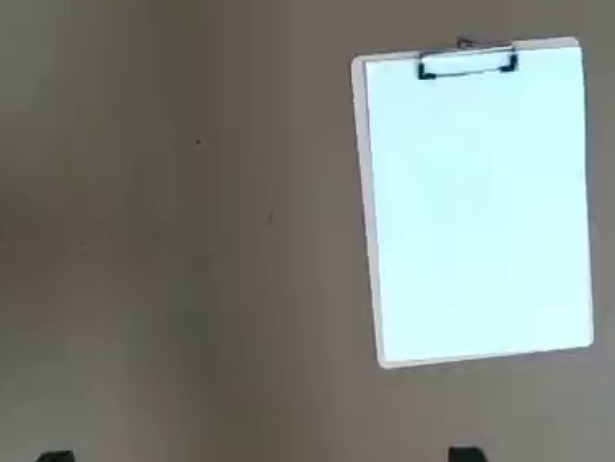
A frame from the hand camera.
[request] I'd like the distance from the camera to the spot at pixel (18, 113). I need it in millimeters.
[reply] 598 millimetres
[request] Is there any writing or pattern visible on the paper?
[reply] No, it looks blank.
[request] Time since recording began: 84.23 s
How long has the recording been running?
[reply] 84.23 s
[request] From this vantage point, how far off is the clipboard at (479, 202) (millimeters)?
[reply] 615 millimetres
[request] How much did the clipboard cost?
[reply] Can't tell from the photo.
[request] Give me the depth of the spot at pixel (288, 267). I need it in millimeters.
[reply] 621 millimetres
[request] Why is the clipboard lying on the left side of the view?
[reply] The clipboard is actually on the right side of the view.
